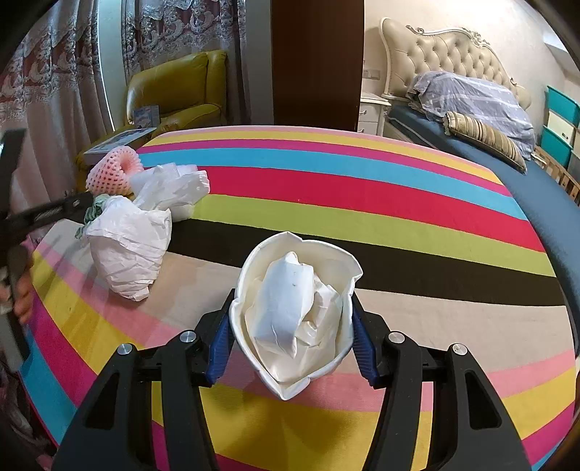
(1) Checking: how far is point (x=131, y=175) from point (x=198, y=309)? Give it in cm.
Solution: The 3D distance between point (x=131, y=175) and point (x=198, y=309) comes to 24 cm.
(2) Any idea how far point (x=244, y=128) is from point (x=264, y=370)? Give it in cm.
Solution: Taking depth into account, point (x=244, y=128) and point (x=264, y=370) are 45 cm apart.
(3) How far away from the viewer does point (x=131, y=294) sit? Give it in cm.
Solution: Seen from the camera, point (x=131, y=294) lies at a depth of 13 cm.
(4) Pick the farther one: point (x=264, y=370) or point (x=198, y=309).
Solution: Of the two, point (x=264, y=370) and point (x=198, y=309), the farther is point (x=198, y=309).
(5) what is distance of point (x=411, y=226) to the camera
Give it in cm.
Solution: Point (x=411, y=226) appears at a camera distance of 20 cm.
(6) point (x=244, y=128) further than 28 cm from cam
Answer yes or no.
Solution: yes
(7) Measure point (x=265, y=99) to point (x=411, y=226), straight line. Give it in cm.
Solution: Point (x=265, y=99) and point (x=411, y=226) are 169 cm apart.
